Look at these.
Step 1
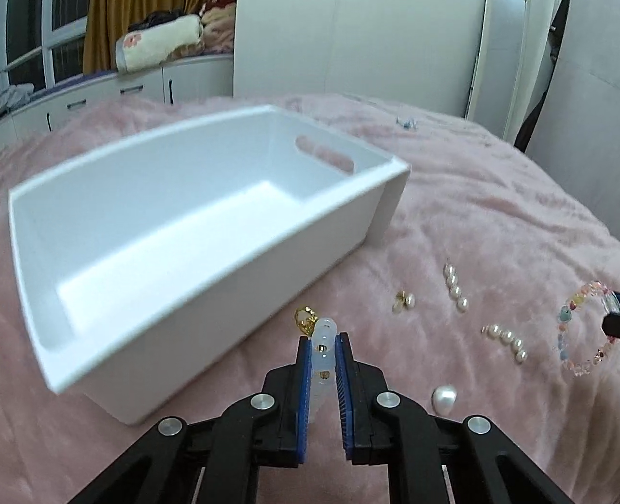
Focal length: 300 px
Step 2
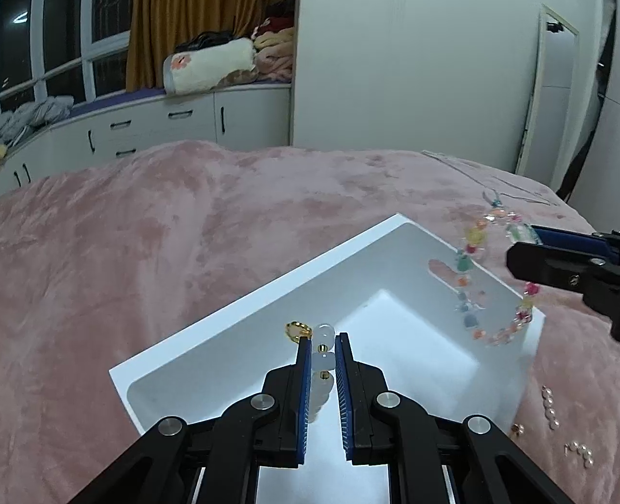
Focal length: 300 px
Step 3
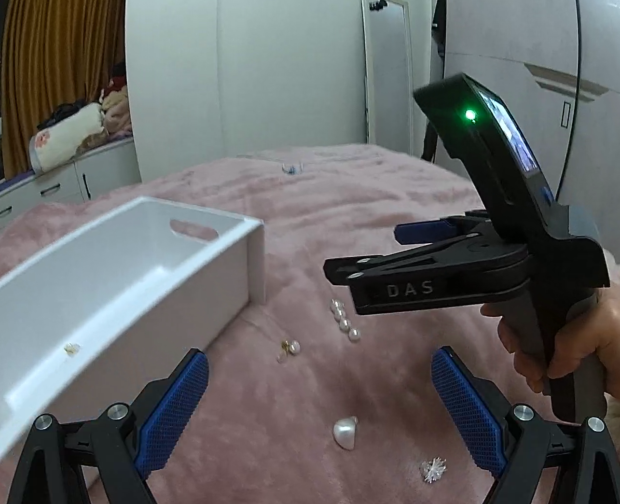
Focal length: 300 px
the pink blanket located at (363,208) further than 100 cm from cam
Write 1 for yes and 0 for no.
0

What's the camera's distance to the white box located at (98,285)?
27 cm

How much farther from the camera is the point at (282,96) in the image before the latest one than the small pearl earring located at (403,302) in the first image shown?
103 cm

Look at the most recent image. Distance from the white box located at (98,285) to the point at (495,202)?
37 cm

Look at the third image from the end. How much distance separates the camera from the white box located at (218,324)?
15 cm

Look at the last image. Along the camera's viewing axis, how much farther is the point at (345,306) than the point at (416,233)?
7 cm

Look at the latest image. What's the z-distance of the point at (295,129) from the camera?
138 cm

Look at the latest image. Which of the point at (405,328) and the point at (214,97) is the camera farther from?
The point at (214,97)

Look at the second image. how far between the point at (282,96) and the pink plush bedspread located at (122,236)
122 cm

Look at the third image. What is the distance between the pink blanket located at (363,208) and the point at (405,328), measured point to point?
26 cm

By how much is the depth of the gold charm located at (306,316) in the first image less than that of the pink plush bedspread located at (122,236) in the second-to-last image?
17 cm

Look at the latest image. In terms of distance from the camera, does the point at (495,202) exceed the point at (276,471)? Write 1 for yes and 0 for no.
0

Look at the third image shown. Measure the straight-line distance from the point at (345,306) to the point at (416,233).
11 cm

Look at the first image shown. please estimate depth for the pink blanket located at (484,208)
38 cm

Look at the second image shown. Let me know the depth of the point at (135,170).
44 cm

